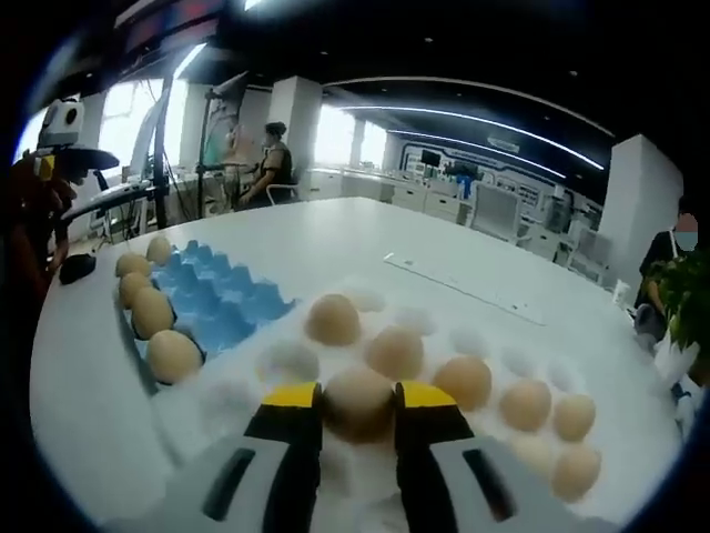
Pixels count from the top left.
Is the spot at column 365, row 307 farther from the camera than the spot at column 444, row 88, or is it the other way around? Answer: spot at column 444, row 88
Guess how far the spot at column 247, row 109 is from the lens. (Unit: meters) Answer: 3.456
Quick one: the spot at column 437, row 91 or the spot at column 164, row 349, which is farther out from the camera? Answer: spot at column 437, row 91
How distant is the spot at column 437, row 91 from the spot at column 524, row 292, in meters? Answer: 4.364
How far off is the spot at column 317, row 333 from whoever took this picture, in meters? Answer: 0.164
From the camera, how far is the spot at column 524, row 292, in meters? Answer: 0.371
